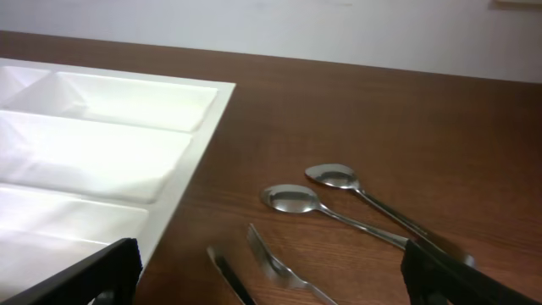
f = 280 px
[INFO] distance from camera to the spot at pixel [382, 20]: 525 mm
[INFO] the spot at pixel [38, 196] depth value: 241 mm
[INFO] closer: the spot at pixel [39, 150] or the spot at pixel [14, 76]: the spot at pixel [39, 150]
[INFO] the spot at pixel [533, 141] vs the spot at pixel [51, 197] nearer camera: the spot at pixel [51, 197]
